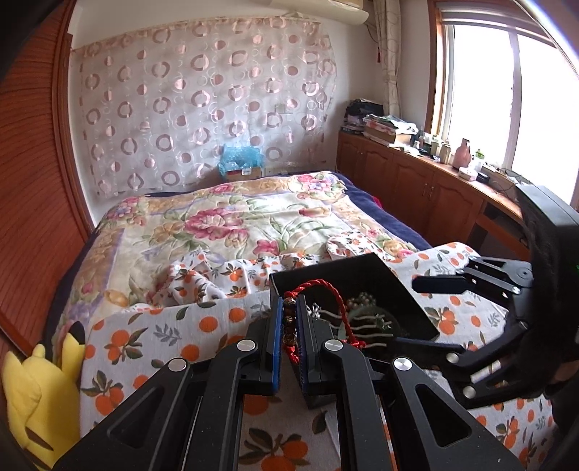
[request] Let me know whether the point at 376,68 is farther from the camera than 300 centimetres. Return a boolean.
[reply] false
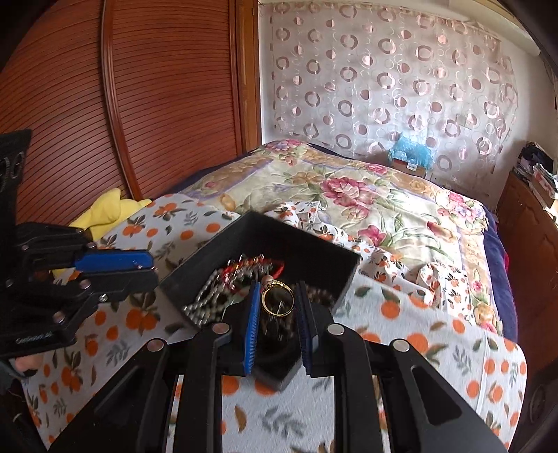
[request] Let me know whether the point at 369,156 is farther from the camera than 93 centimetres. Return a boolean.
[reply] true
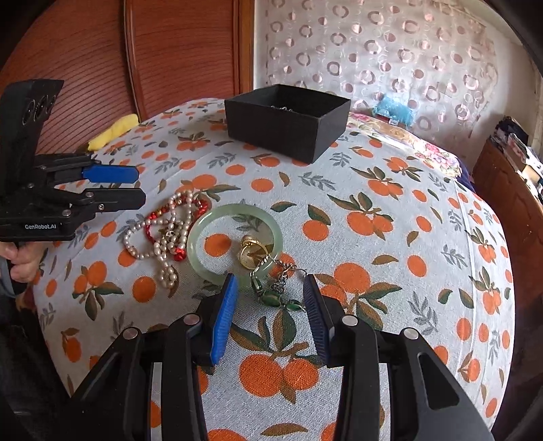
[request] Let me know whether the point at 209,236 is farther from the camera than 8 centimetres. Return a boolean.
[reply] true
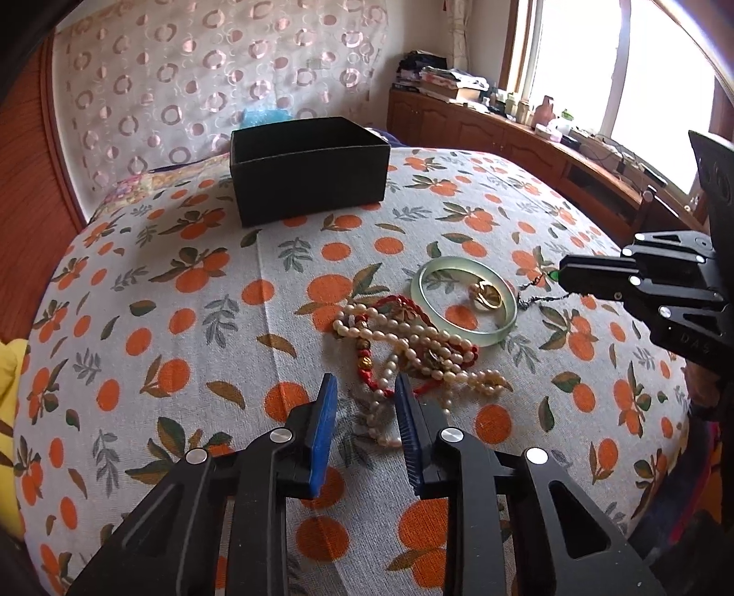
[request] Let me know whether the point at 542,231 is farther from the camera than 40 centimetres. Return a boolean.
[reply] false
